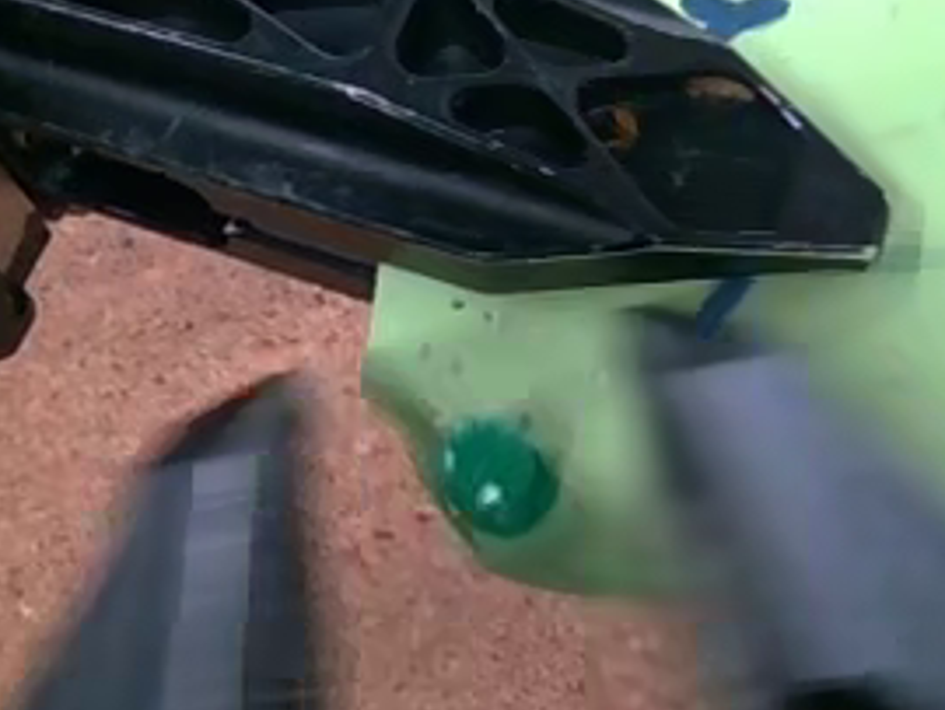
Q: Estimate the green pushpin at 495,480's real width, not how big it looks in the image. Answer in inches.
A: 0.4 in.
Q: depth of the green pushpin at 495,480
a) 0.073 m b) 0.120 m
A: b
